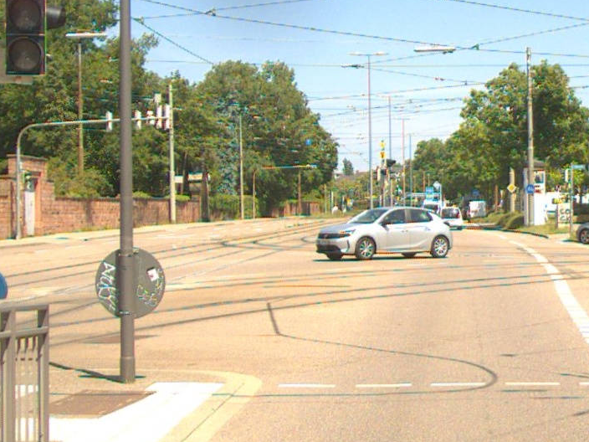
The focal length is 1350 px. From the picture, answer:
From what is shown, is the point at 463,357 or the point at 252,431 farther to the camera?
the point at 463,357

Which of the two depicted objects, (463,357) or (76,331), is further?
(76,331)

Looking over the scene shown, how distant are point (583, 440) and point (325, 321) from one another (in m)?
9.25

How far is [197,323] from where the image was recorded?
59.4 ft

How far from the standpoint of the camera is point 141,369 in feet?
43.0

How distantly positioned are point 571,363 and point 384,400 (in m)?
2.85

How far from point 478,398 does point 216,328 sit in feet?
23.2

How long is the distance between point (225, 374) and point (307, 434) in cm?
310

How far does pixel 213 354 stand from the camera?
1448cm

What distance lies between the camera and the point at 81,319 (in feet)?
64.5

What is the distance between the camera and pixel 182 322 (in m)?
18.3

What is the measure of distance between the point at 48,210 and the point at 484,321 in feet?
192

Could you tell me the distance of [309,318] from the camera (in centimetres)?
1878

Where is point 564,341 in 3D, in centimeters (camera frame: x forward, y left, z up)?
(1499, -302, -130)

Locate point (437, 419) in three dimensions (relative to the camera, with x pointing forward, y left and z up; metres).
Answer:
(9.81, -1.04, -1.38)

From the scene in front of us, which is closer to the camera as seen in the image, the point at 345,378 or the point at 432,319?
the point at 345,378

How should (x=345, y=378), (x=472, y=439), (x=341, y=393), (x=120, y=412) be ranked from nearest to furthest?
(x=472, y=439) < (x=120, y=412) < (x=341, y=393) < (x=345, y=378)

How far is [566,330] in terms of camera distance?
53.6 feet

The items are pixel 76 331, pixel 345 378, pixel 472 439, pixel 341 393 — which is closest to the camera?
pixel 472 439

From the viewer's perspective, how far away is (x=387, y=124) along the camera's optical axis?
6568 cm

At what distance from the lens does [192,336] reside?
16.3 metres

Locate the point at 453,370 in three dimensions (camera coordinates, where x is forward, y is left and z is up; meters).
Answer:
(12.74, -1.50, -1.35)

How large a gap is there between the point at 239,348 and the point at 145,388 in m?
3.46
